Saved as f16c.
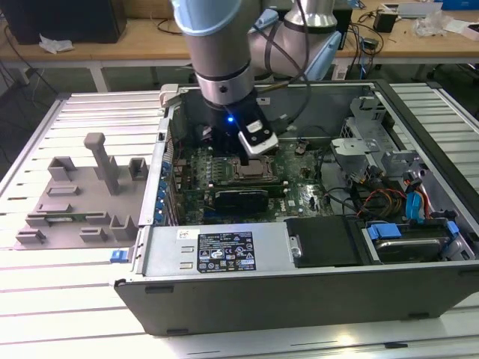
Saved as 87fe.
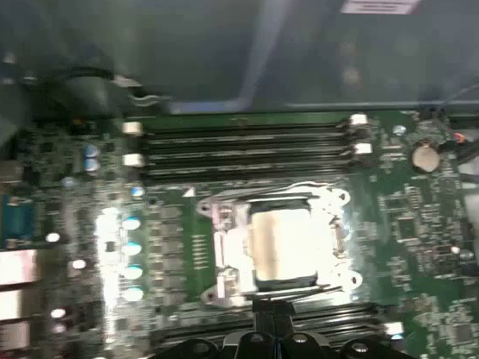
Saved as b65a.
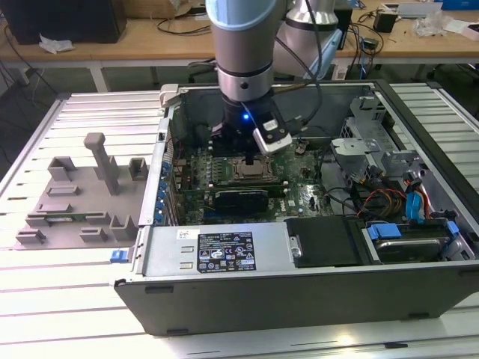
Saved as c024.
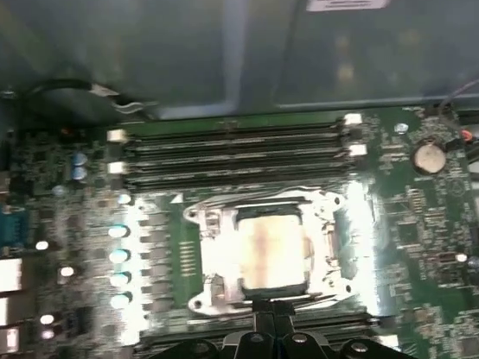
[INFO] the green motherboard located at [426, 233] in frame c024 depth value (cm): 22.4
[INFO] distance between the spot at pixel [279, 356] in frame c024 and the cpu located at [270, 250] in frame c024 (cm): 10.5
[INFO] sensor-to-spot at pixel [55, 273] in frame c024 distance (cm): 21.4
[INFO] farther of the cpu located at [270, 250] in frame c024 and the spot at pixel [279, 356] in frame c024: cpu located at [270, 250] in frame c024
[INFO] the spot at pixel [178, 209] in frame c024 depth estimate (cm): 22.3
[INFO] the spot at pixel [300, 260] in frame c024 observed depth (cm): 21.2
